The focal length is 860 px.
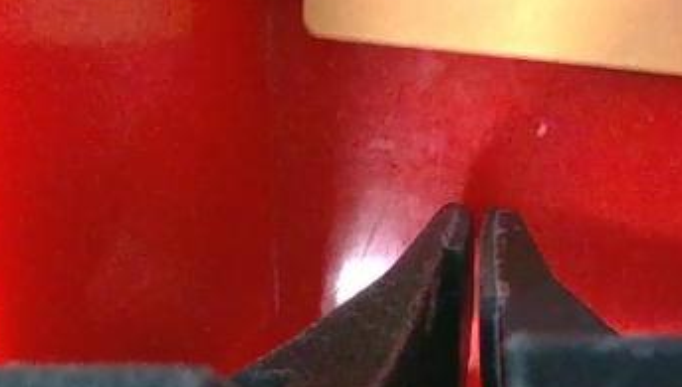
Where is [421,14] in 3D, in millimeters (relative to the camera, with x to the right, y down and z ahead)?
(12, -27, 130)

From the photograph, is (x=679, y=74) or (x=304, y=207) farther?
(x=304, y=207)

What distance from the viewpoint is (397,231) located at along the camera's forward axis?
15.9 cm

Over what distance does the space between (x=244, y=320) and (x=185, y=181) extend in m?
0.035

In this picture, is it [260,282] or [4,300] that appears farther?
[260,282]

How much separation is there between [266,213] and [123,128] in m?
0.053

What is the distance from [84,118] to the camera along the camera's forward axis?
0.100 metres

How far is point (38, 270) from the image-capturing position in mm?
95

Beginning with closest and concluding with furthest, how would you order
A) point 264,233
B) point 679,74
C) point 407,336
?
point 407,336, point 679,74, point 264,233

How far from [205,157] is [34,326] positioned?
41 mm

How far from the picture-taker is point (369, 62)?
0.489ft

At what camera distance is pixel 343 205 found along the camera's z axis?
15.9 cm

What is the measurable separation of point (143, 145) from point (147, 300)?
0.020 metres

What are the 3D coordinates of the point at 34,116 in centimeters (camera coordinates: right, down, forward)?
(-3.0, -0.8, 9.2)

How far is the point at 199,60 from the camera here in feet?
0.411

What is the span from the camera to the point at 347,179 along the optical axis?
0.157 m

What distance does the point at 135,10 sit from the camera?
107 millimetres

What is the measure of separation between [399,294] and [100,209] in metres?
0.035

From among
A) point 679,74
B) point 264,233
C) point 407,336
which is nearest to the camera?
point 407,336

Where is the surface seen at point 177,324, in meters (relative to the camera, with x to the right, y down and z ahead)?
(-0.021, 0.018, 0.126)

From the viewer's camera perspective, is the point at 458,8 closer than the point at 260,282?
Yes

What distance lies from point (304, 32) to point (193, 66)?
3.1cm

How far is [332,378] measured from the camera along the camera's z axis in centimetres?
7.9
